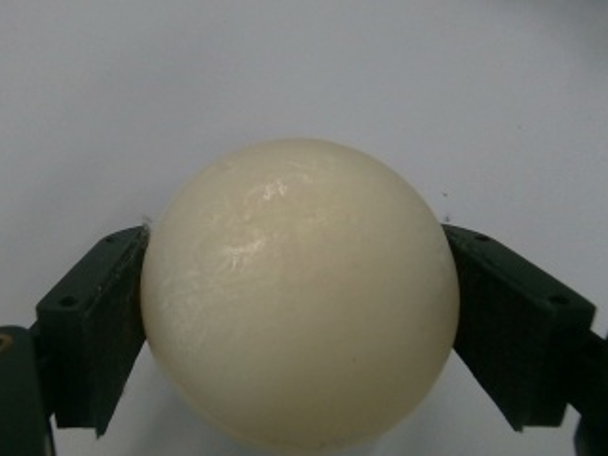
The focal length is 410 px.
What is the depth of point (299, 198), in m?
0.075
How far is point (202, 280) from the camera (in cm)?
7.5
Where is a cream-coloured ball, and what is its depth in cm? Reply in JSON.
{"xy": [301, 285], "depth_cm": 7.2}
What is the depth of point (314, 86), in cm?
16.3
